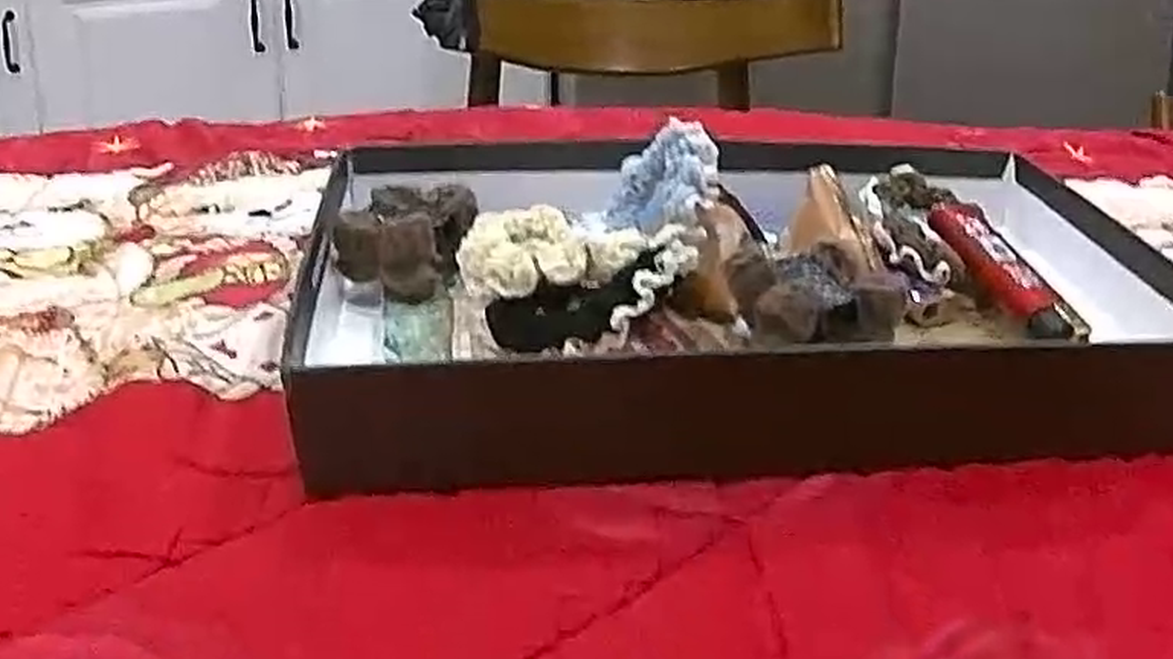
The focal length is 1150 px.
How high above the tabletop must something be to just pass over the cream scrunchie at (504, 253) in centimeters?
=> 4.1
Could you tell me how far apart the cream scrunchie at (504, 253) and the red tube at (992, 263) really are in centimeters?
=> 18.7
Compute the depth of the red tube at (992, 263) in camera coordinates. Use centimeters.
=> 40.2
